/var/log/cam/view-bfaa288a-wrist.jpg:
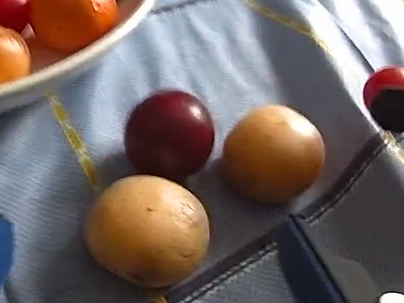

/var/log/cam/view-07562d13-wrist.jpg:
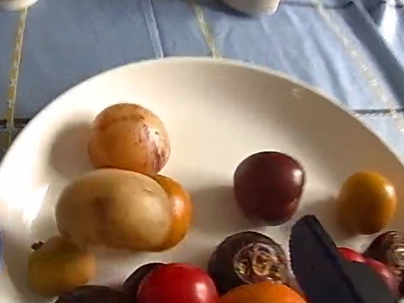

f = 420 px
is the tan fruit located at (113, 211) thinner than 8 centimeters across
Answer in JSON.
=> {"estimate": true}
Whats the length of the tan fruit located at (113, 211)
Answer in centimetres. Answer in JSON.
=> {"estimate_cm": 5.1}
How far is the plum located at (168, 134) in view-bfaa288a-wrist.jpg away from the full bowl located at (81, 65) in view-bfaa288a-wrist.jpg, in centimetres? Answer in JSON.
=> {"estimate_cm": 5.0}
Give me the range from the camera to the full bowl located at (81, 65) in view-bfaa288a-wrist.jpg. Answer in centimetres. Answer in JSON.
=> {"estimate_cm": 18.4}
